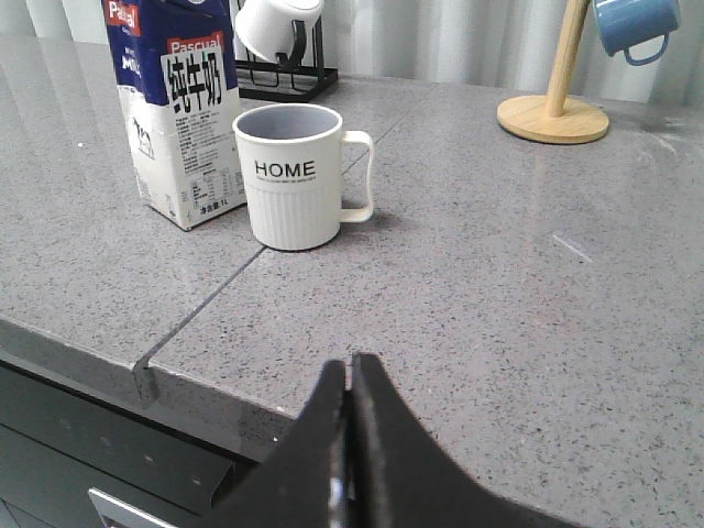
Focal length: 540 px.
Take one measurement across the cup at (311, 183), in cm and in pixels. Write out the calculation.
Real span ≈ 11.7 cm
Edge pixels: (297, 104), (322, 244)
Apparent span = √((322 - 297)² + (244 - 104)²) = 142 px
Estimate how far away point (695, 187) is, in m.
0.52
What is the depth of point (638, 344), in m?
0.34
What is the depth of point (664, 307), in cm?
37.3
